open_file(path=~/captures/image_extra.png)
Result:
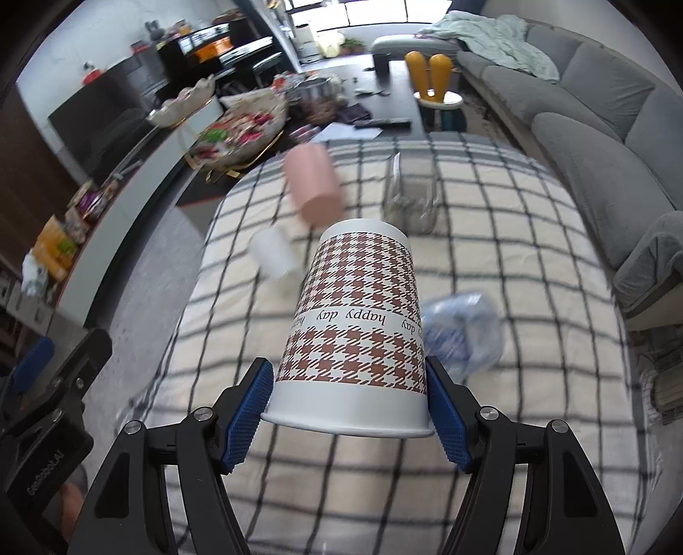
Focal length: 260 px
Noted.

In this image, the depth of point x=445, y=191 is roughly 327 mm.
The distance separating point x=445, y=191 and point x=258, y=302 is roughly 285 mm.
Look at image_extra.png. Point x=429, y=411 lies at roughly 93 mm from the camera.
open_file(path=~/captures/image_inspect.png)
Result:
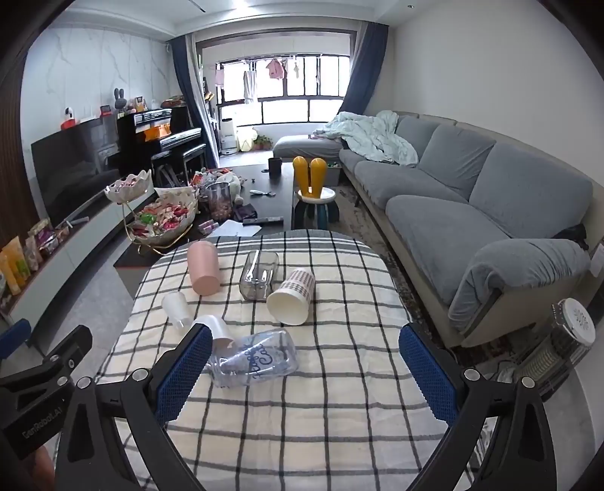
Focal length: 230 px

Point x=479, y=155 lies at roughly 1086 mm from the camera.
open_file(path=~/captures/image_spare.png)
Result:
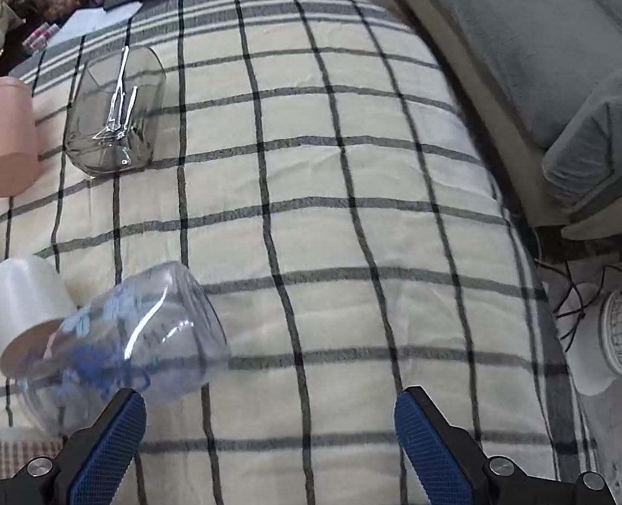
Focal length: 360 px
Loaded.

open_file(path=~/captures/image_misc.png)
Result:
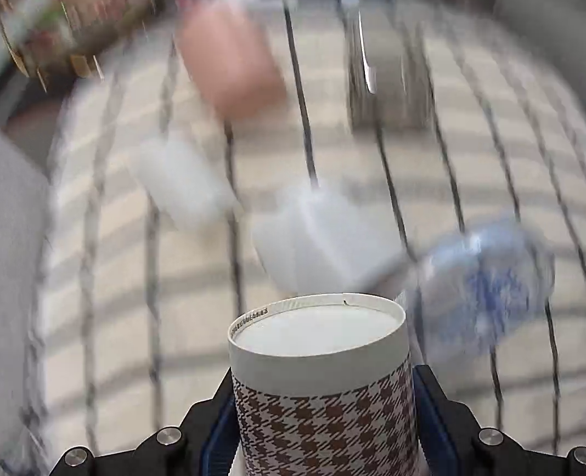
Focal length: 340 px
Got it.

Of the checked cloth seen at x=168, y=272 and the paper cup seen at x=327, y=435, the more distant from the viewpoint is the checked cloth.
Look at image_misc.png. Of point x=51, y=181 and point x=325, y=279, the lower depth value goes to point x=325, y=279.
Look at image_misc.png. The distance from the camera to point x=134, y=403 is 184 mm.
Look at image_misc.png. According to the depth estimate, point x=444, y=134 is 261 mm from the camera.
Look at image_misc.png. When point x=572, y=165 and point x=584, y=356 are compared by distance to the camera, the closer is point x=584, y=356.
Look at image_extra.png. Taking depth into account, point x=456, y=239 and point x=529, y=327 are 133 mm apart.
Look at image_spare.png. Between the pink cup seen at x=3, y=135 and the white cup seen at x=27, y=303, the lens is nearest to the white cup.
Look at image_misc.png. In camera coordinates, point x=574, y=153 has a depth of 261 mm.
